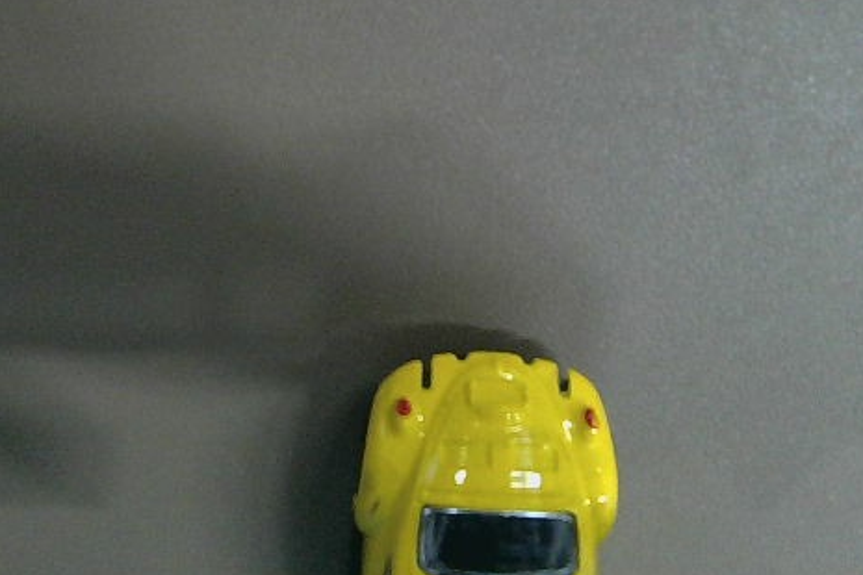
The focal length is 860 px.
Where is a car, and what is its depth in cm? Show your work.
Position in the image: (485, 501)
Edge pixels: (355, 496), (617, 496)
Size in pixels = 617 - 355 = 262 px
Physical size ~ 4.4 cm
Distance from the camera = focal length * physical size / size in pixels = 860 * 4.4 / 262 = 14.4 cm
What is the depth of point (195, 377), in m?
0.166
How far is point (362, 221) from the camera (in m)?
0.155
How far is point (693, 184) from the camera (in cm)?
15.2
